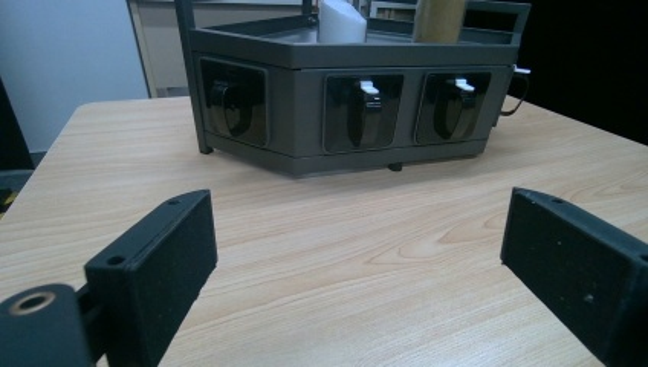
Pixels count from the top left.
**What depth does the camera see the point at x=190, y=352 at?**
The depth is 19.5 centimetres.

**Measure the point at x=217, y=101 to the point at x=190, y=352, straight line.**
Just about 22.8 centimetres.

**Find the real distance, not the image one, between the point at x=416, y=194 and the point at x=147, y=312.**
Best guess: 33.0 centimetres.

**Estimate depth: the point at x=217, y=101.**
Roughly 33.1 centimetres.

**Give me the range from the camera to the point at x=147, y=312.**
It's roughly 6.4 centimetres from the lens.

**Which is at a greater distance from the camera, the point at x=402, y=136 or the point at x=350, y=61?**
The point at x=402, y=136, I'd say.

**Measure the point at x=123, y=63 to the point at x=350, y=61, straight line.**
I get 140.4 centimetres.

**Depth estimate for the point at x=123, y=63, please.**
About 136.0 centimetres from the camera.

